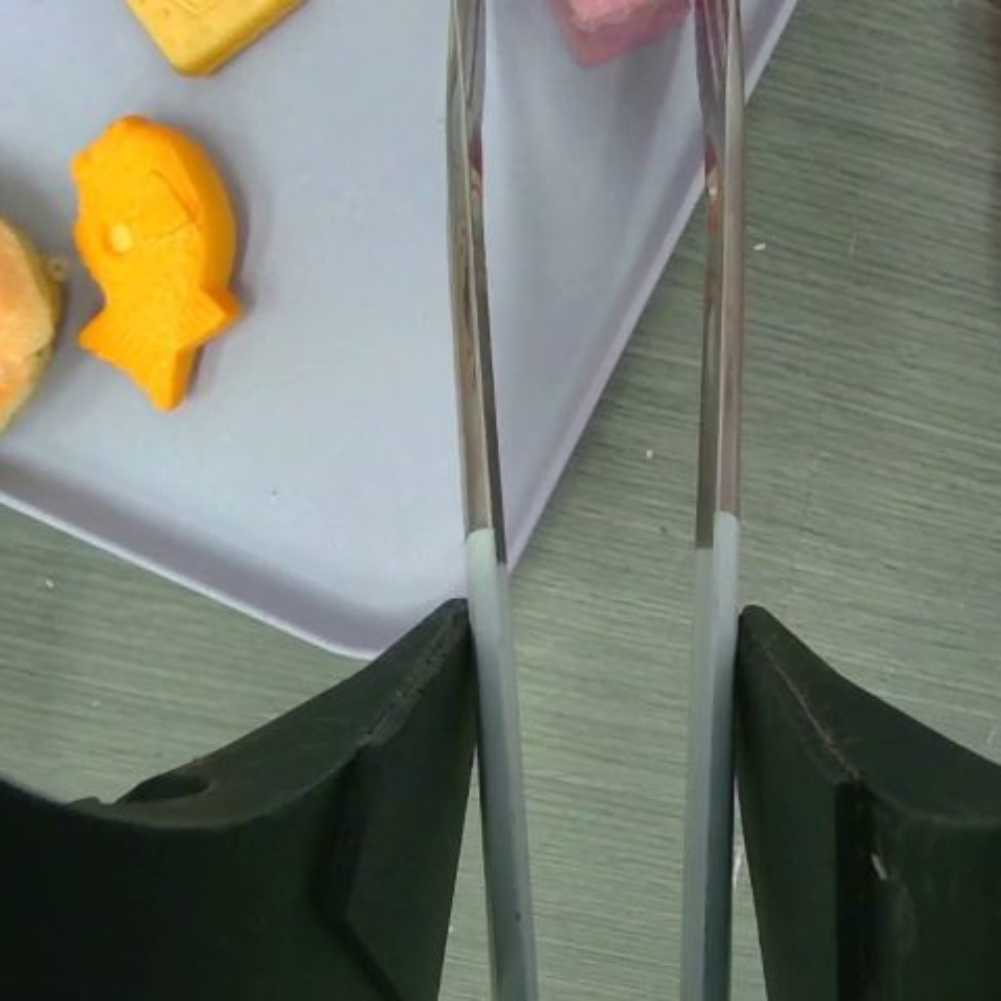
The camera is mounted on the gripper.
1. With x increasing rightward, is the step dx from the image centre to the fish-shaped cake positive?
no
2. Is the claim 'the fish-shaped cake is not on the left side of the photo' correct?
no
